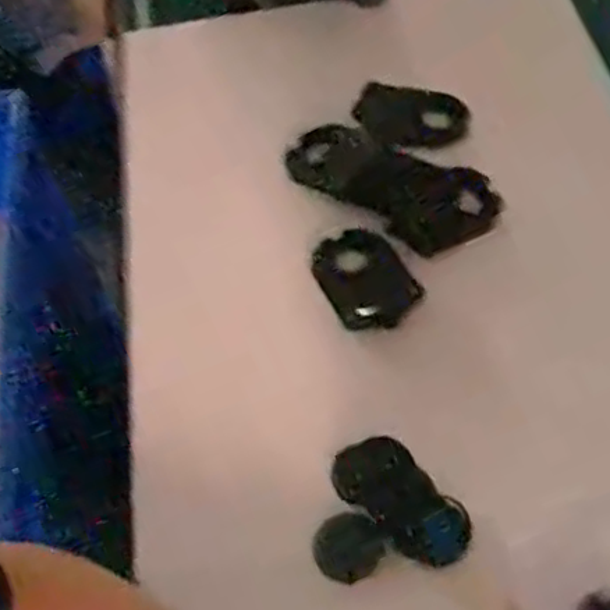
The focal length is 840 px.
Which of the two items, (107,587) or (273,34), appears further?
(273,34)

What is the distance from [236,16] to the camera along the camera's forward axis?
75.9cm

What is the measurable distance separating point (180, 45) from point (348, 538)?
49.4 centimetres

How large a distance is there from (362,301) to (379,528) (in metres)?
0.152

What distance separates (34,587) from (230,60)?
514 millimetres

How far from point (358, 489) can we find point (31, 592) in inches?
7.15

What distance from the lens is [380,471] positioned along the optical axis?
0.476 metres

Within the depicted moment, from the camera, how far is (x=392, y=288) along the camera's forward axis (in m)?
0.549

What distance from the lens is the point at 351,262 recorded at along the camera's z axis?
0.568 meters

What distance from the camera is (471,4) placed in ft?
2.461

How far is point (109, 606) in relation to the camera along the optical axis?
1.432 feet

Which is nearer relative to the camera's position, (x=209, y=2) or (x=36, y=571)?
(x=36, y=571)

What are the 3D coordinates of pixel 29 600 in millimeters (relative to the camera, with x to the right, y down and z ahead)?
(-142, 153, 438)

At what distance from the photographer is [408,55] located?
0.784m

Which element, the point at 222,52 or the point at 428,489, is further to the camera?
the point at 222,52

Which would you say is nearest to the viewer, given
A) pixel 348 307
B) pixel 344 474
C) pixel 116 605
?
pixel 116 605

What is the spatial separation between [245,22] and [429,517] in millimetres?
494

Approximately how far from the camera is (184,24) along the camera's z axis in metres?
0.751

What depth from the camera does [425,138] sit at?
0.635 meters

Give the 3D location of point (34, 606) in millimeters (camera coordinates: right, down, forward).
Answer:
(-140, 156, 437)

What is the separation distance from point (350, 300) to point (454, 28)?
34.3cm

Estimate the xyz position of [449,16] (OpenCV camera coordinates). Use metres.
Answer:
(0.131, -0.262, 0.758)

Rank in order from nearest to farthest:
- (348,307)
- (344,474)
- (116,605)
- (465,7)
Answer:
(116,605) < (344,474) < (348,307) < (465,7)
